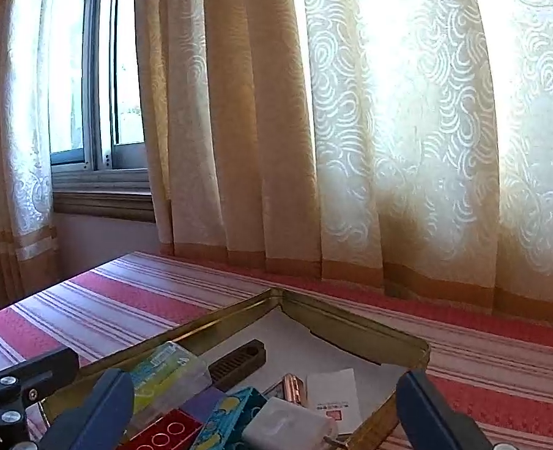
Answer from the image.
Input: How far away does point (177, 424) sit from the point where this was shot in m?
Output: Approx. 0.24 metres.
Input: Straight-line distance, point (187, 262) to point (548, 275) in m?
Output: Approx. 0.57 metres.
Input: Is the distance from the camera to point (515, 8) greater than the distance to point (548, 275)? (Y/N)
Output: N.
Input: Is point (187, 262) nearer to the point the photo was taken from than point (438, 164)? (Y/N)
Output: N.
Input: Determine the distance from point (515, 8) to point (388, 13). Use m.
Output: Approx. 0.17 metres.
